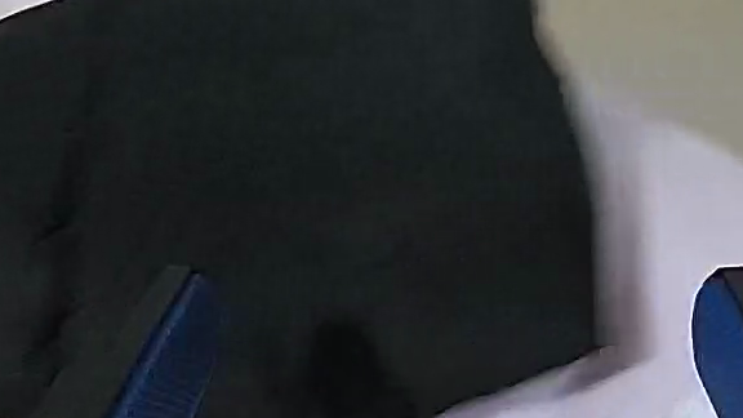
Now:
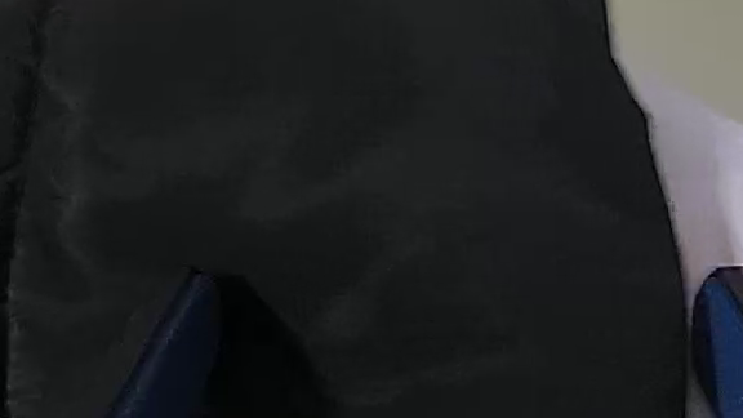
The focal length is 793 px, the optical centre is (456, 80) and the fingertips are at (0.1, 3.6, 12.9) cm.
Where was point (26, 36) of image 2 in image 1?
[90, 42]
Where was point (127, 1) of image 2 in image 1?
[171, 16]
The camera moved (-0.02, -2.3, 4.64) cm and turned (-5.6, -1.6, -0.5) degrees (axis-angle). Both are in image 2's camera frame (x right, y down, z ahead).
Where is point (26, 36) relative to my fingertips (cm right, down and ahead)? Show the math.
In image 1: (90, 42)
Lens distortion: too large to triangulate
Depth by eye ≈ 15.1 cm
Right of the camera ≈ -9.1 cm
Down from the camera ≈ -0.9 cm
Offset = (right, down, depth) - fingertips = (-9.1, -0.9, 15.1) - (0.1, 3.6, 12.9) = (-9.2, -4.5, 2.2) cm
Between the fingers? no
